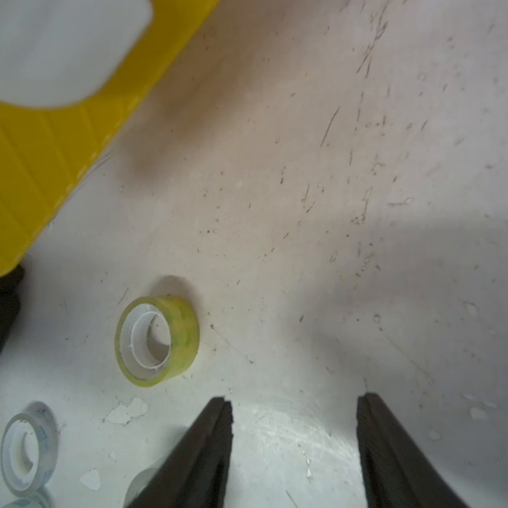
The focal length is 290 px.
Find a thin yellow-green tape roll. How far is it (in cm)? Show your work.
Pixel: (157, 330)
Edge pixels: (114, 342), (199, 340)
Size in the image = √((199 - 114)² + (342 - 340)²) = 85 px
Real size ≈ 4.6 cm
Distance from the camera = focal length · real size / size in the image = 290 · 4.6 / 85 = 15.7 cm
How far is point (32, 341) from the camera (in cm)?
20.8
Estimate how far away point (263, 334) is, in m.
0.14
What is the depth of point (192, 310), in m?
0.16
